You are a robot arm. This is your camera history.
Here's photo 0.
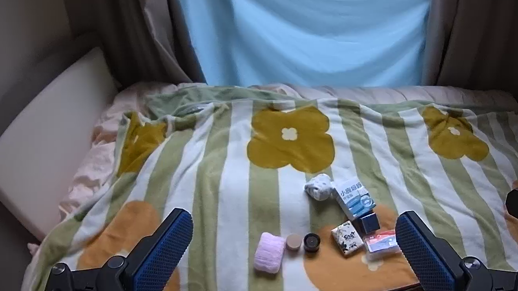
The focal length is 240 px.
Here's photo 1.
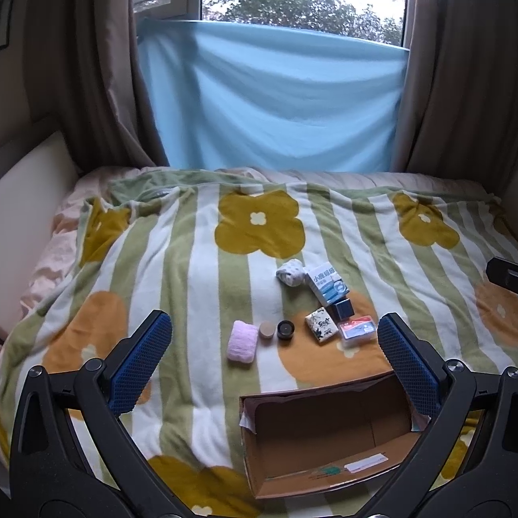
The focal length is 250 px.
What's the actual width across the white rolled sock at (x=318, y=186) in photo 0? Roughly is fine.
6 centimeters
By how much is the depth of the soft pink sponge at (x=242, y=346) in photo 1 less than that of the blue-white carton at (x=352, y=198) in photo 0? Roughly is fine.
8 centimeters
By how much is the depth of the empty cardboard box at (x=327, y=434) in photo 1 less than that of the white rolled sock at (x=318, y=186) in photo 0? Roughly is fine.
22 centimeters
